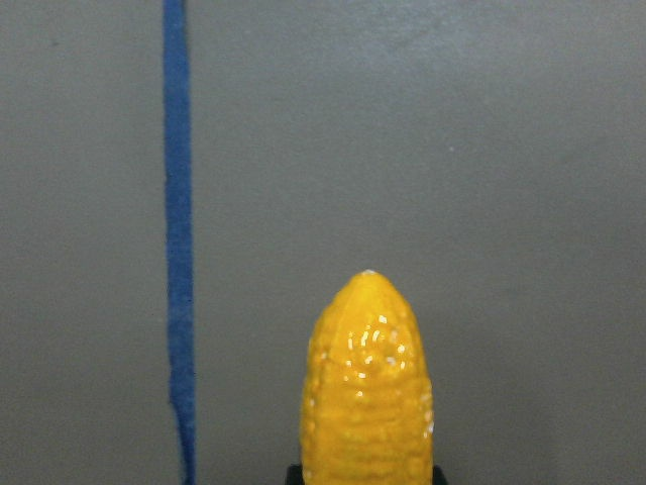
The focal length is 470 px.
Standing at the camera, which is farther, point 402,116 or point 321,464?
point 402,116

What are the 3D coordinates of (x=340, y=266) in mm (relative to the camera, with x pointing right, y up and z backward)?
(6, -9, -164)

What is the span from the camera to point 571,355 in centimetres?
15.8

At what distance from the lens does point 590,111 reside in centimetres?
15.6

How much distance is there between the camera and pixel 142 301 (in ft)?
0.558

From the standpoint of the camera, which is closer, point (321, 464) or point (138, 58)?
point (321, 464)

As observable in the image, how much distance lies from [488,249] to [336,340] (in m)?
0.067

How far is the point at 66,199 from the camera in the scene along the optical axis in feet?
0.563

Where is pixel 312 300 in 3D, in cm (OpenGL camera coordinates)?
(-0.4, -2.1, -16.5)

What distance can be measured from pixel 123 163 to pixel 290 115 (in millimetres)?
63

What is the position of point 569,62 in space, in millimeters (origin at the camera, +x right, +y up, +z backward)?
(82, 60, -156)

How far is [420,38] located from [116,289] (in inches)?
5.50

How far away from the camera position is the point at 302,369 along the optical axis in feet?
0.544

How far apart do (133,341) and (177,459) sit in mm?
46

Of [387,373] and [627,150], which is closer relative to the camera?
[387,373]

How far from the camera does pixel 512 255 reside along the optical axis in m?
0.159

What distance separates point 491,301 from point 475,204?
0.034 metres

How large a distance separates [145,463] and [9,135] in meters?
0.131

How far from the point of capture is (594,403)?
0.158 m

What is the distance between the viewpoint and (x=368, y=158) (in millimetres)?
162

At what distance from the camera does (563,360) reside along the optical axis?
6.24 inches
